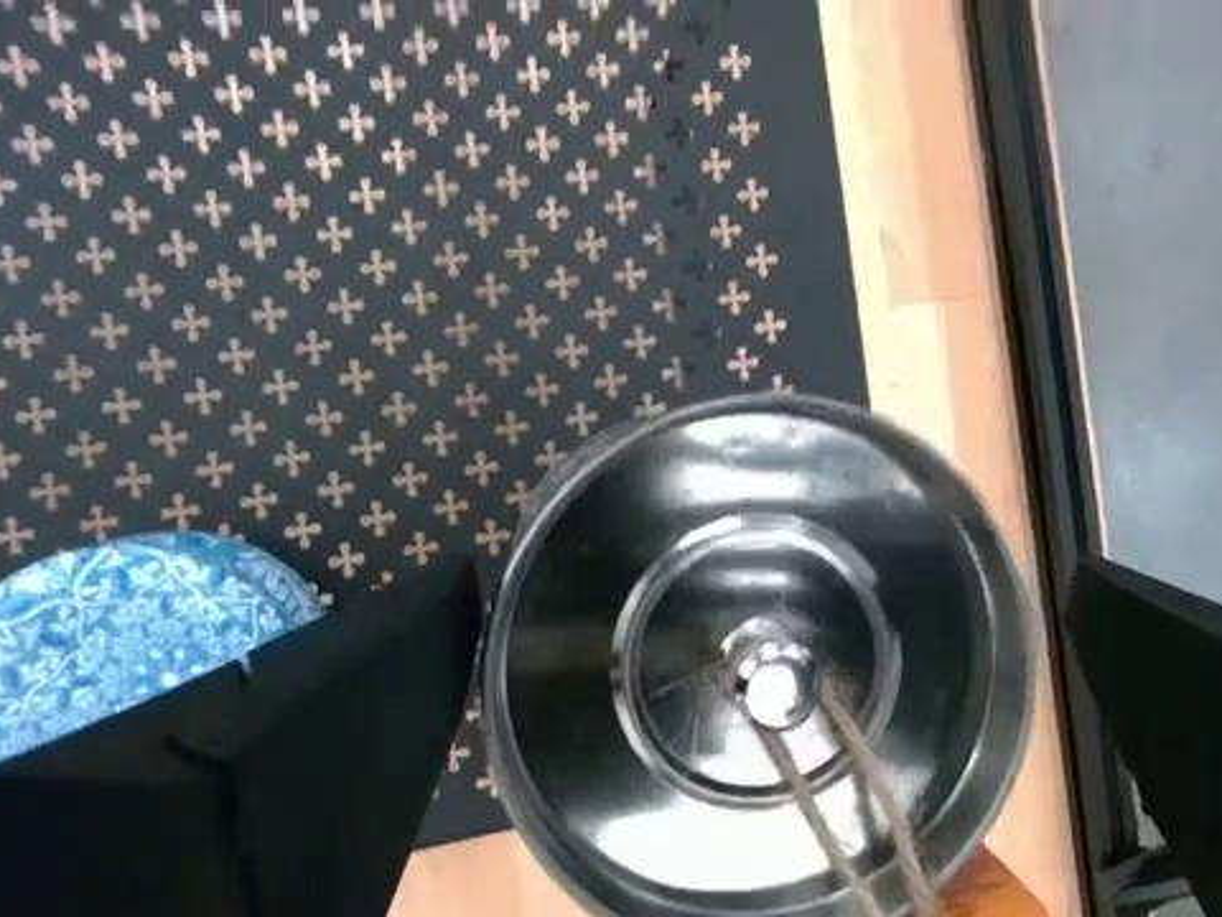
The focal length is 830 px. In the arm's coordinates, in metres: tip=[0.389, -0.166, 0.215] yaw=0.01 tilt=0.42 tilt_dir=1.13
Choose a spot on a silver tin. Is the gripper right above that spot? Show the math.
Silver tin: at (759, 648)
Going straight down, the gripper lands at: (787, 600)
Offset right in the picture ≈ -0.004 m
Offset up in the picture ≈ -0.005 m
Picture right, in the arm's axes = (cos(yaw), sin(yaw)) = (cos(0.01), sin(0.01)) = (1.000, 0.010)
Picture up, in the arm's axes = (-sin(yaw), cos(yaw)) = (-0.010, 1.000)
Move = offset right * picture right + offset up * picture up = -0.004 * (1.000, 0.010) + (-0.005) * (-0.010, 1.000) = (-0.004, -0.005) m
Goal = tip + move = (0.389, -0.166) + (-0.004, -0.005) = (0.385, -0.171) m
Length of the move = sqrt((-0.004)^2 + (-0.005)^2) = 0.006 m
Lined up (within 0.02 m)? 0.006 < 0.02, so yes
